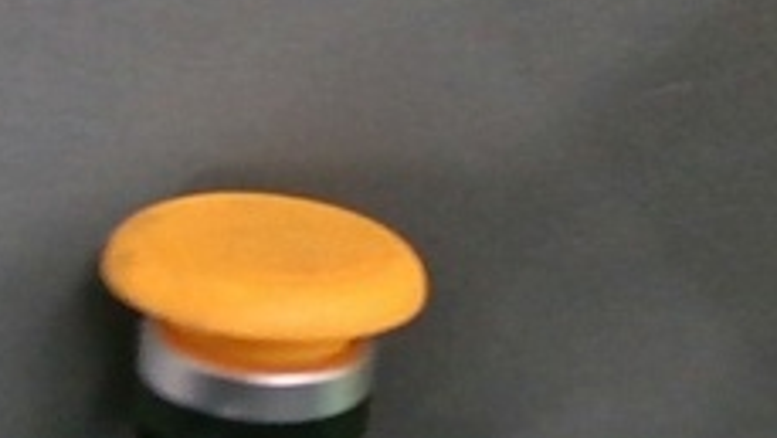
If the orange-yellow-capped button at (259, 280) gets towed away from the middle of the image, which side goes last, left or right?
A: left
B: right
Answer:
B
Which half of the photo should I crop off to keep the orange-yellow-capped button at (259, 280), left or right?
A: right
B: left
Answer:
A
